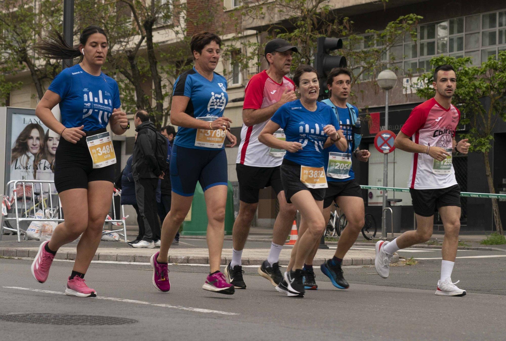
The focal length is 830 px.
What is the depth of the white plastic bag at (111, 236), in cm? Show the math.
Endpoints: (102, 235), (119, 237)
Real size ≈ 36.3 cm
Apparent size = sqrt((119 - 102)^2 + (237 - 235)^2) = 17 px
Distance = focal length * real size / apparent size = 830 * 36.3 / 17 = 1772.3 cm
